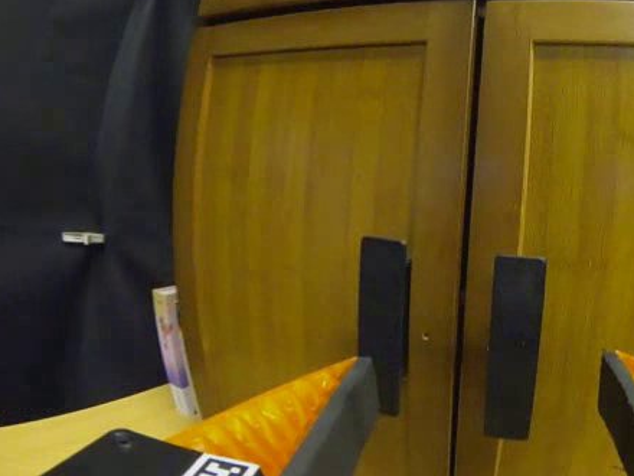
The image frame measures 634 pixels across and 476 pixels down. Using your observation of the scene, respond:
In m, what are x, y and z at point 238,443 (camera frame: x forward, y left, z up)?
(0.111, 0.025, -0.061)

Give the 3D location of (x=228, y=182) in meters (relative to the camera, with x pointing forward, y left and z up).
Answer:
(0.385, 0.076, 0.049)

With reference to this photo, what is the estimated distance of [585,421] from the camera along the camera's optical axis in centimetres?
25.8

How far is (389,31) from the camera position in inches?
11.41

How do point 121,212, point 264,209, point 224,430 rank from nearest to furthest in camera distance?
point 224,430 → point 264,209 → point 121,212

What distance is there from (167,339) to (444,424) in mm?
449

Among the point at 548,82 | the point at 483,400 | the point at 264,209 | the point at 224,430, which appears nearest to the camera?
the point at 224,430

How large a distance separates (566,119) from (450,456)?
0.302 metres

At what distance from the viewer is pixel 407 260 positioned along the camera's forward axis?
30.6 cm

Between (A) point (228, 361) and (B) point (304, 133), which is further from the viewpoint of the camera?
(A) point (228, 361)

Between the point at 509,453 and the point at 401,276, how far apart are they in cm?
18.1

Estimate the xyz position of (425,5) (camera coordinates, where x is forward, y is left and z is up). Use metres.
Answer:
(0.272, -0.066, 0.179)

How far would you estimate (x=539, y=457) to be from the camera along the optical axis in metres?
0.282

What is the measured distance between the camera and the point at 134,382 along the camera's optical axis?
3.417 ft

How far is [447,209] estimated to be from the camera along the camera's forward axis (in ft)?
0.942

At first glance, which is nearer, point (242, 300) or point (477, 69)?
point (477, 69)

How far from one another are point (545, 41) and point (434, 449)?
0.351 meters

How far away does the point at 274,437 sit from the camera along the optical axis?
115 mm

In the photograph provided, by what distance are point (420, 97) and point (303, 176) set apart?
11.1 centimetres

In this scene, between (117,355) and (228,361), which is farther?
(117,355)

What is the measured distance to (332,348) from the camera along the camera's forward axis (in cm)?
35.9

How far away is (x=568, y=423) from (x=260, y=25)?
0.419 m

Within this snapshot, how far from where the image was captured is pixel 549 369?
264mm
